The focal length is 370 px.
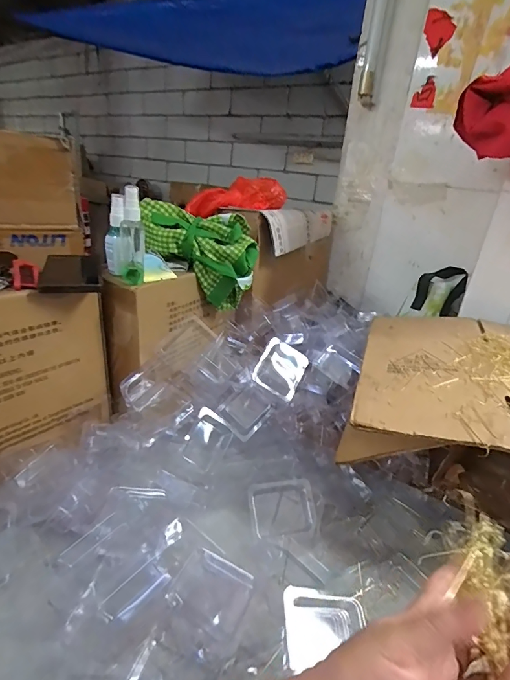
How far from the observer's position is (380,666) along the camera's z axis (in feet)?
0.657

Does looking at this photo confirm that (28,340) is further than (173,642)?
Yes

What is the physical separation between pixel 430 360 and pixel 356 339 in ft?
0.630

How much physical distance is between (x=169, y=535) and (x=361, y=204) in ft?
2.789

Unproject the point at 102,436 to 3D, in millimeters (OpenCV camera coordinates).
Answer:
(-225, 142, 547)

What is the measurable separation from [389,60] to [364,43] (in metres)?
0.067

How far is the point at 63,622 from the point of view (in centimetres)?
38.1

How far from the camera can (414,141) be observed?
2.710ft

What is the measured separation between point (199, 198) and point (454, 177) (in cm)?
55.5

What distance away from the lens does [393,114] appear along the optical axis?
0.840 m

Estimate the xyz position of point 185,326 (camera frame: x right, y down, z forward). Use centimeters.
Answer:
(-12.7, -2.5, 67.4)

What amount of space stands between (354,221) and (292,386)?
0.557 meters

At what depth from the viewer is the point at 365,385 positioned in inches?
20.30

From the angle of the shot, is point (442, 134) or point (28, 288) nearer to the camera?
point (28, 288)

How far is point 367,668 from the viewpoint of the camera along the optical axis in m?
0.203

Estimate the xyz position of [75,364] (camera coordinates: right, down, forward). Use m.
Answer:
(-0.281, 0.038, 0.579)

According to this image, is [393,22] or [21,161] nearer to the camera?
[21,161]

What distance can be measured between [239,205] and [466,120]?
430 mm

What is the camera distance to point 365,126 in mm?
882

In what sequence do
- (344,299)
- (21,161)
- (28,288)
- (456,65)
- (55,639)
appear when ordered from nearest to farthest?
(55,639) → (28,288) → (21,161) → (456,65) → (344,299)

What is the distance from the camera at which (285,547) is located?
47.9cm

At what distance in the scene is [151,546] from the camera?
0.450m

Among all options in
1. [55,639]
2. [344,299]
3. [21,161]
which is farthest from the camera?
[344,299]
